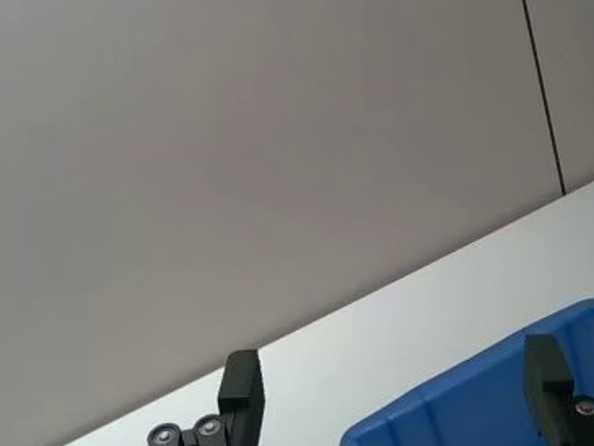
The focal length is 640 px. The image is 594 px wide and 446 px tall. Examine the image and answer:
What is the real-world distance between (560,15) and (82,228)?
0.487 metres

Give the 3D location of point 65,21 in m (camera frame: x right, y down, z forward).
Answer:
(-0.173, -0.151, 0.484)

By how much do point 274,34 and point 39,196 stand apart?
225 millimetres

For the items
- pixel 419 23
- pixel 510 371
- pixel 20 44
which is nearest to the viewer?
pixel 510 371

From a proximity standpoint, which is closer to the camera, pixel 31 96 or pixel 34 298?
pixel 31 96

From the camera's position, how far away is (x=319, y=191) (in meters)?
0.585

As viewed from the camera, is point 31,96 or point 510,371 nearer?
point 510,371

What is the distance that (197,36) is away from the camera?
51.4 cm

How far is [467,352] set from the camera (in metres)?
0.495

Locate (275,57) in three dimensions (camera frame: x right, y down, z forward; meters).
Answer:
(-0.018, -0.140, 0.536)

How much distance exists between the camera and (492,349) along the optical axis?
0.378 m

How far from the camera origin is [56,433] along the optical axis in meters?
0.580

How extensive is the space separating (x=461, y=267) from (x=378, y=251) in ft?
0.264

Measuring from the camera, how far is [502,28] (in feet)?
1.933

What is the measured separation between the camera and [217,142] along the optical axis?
544 millimetres

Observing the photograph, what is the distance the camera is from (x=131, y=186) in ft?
1.754

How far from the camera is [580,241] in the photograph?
0.574m

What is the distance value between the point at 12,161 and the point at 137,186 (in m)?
0.093

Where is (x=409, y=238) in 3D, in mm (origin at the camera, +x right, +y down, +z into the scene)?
(110, 15, 628)

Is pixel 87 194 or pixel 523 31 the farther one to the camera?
pixel 523 31

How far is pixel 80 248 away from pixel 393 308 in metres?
0.271

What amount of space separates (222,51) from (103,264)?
200 mm

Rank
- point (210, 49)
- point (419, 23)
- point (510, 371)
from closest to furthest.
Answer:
point (510, 371)
point (210, 49)
point (419, 23)
